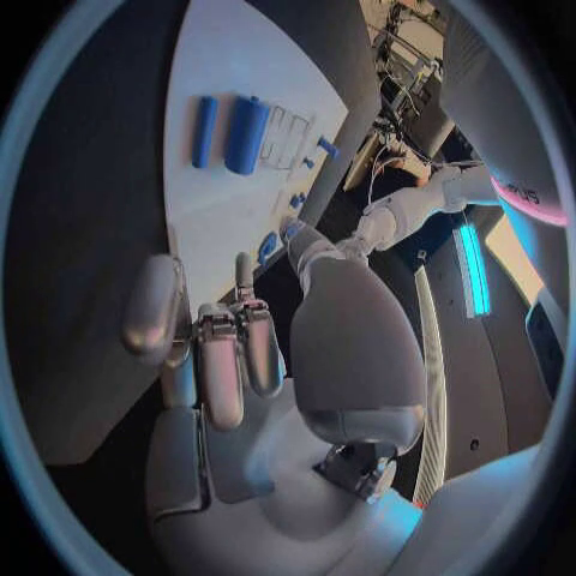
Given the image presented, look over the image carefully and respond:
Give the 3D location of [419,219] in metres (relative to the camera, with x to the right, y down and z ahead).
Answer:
(0.372, -0.150, 0.336)

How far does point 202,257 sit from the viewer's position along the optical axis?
0.219 m

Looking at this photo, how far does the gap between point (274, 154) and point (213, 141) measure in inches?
3.66

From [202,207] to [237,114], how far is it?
0.291 ft

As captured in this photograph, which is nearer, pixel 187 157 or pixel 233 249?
pixel 187 157

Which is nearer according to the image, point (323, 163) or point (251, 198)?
point (251, 198)

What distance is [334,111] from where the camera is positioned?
0.238 meters

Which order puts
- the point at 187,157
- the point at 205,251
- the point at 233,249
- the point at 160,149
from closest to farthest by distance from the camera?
1. the point at 160,149
2. the point at 187,157
3. the point at 205,251
4. the point at 233,249

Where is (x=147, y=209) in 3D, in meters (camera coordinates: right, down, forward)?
(-0.122, -0.055, 0.107)

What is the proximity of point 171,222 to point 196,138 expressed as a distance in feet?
0.240

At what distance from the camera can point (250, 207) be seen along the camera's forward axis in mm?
245

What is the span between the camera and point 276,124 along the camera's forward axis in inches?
6.07

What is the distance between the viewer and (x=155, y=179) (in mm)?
99

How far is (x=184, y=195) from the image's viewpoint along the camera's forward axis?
0.434 ft

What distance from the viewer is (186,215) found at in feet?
0.492

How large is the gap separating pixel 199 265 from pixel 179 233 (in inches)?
2.90

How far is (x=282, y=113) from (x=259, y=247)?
10.19 inches

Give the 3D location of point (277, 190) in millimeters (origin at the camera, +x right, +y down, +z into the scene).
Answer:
(-11, -145, 280)

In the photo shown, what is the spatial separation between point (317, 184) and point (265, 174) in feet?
0.960

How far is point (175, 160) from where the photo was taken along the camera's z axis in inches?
4.04

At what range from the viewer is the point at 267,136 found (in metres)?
0.157

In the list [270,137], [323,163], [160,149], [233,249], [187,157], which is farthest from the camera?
[323,163]

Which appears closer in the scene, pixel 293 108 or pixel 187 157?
pixel 187 157
